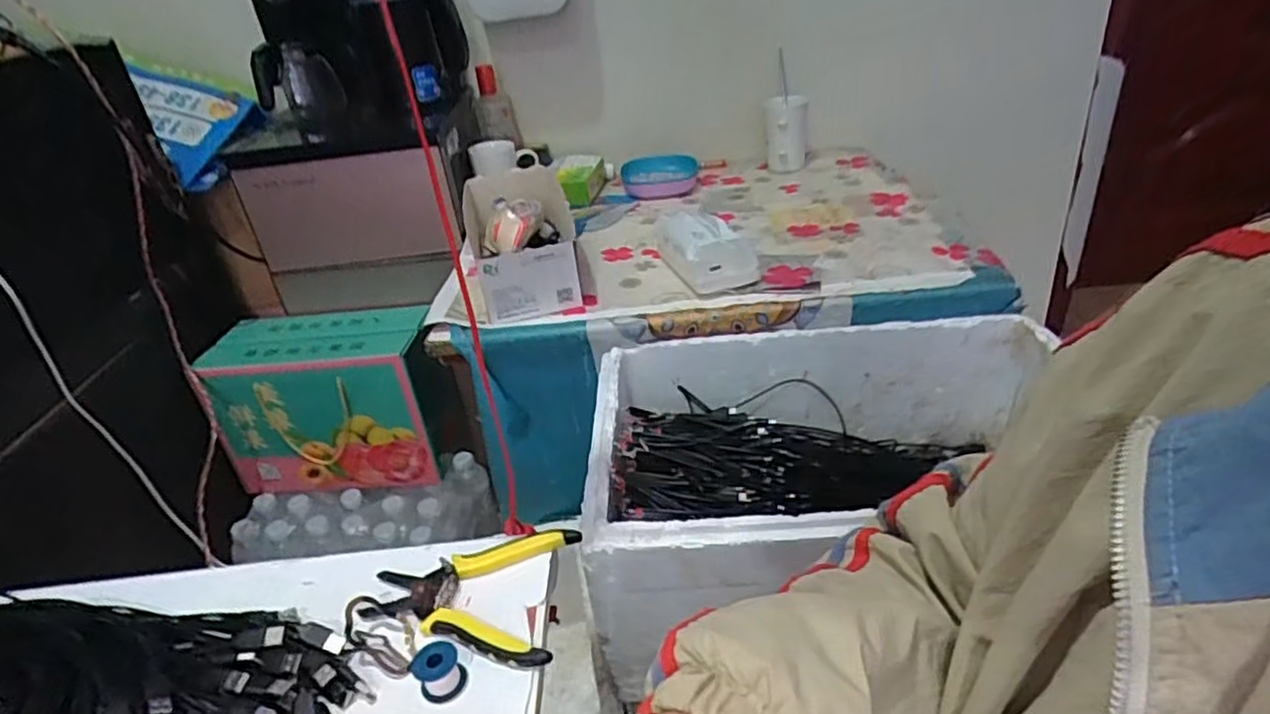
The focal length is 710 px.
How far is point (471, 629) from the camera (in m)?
0.527
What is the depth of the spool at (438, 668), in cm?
47.7
